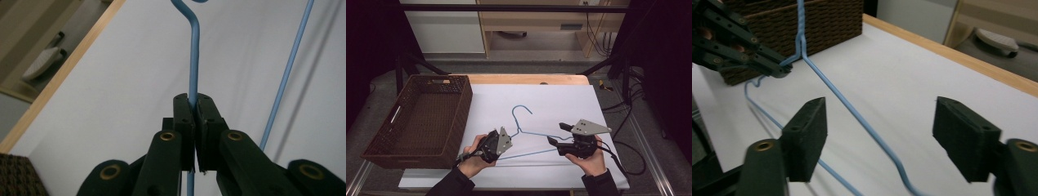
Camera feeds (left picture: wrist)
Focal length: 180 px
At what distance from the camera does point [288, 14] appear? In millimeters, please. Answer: Somewhere near 239 millimeters.
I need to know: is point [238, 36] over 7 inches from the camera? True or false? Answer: True
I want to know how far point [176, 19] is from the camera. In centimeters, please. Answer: About 32.9 centimeters.
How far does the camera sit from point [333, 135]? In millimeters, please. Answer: I'd estimate 168 millimeters.
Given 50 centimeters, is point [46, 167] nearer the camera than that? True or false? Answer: True
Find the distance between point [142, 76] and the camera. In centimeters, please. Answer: 30.2 centimeters.
